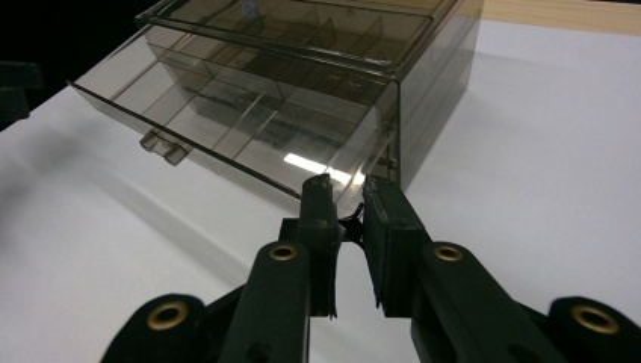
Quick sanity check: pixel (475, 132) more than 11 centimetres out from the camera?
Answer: Yes
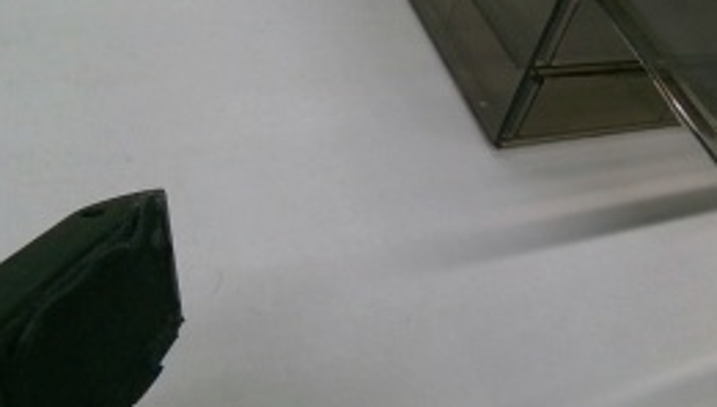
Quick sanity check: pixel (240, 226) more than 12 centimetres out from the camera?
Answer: Yes
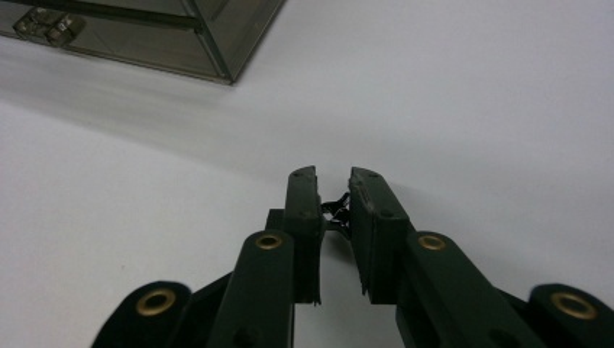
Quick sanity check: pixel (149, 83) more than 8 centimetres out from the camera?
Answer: Yes
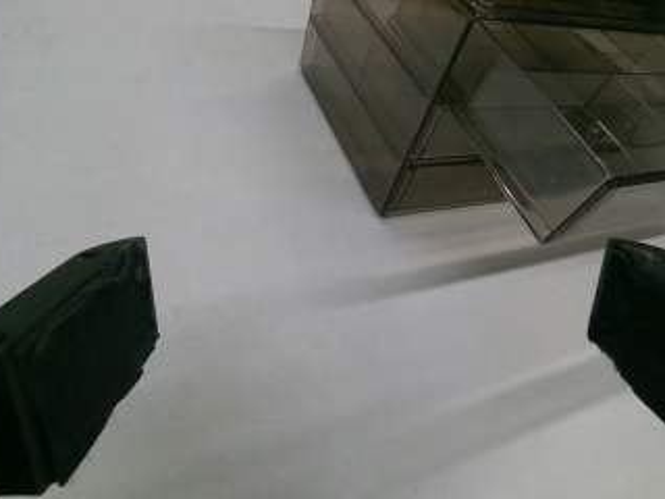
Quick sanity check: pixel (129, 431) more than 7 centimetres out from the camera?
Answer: Yes
